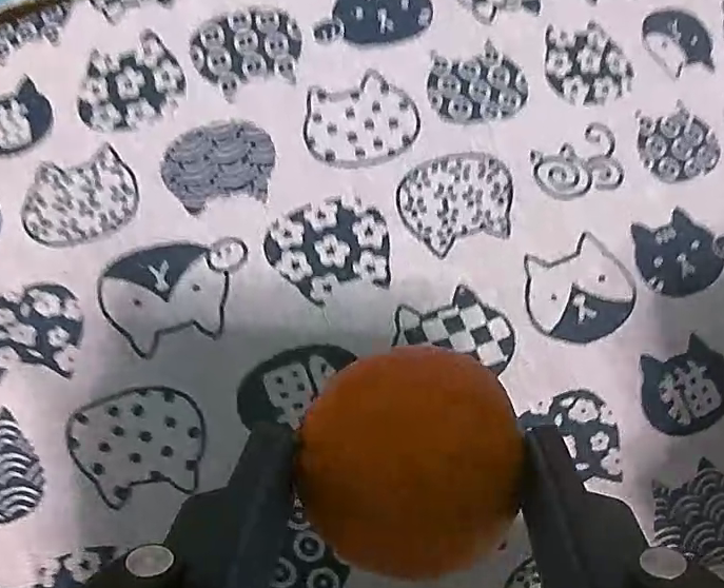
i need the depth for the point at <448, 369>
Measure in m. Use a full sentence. The camera is separated from the point at <448, 369> by 0.117 m.
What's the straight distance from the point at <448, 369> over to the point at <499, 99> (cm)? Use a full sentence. The point at <448, 369> and the point at <499, 99> are 15.2 cm apart.
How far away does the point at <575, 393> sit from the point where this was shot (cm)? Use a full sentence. Seen from the camera, the point at <575, 393> lies at a depth of 19.8 cm.
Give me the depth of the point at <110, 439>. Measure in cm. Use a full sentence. The distance from the camera to the point at <110, 439> is 17.8 cm.
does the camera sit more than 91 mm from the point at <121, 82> Yes
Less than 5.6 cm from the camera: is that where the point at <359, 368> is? No
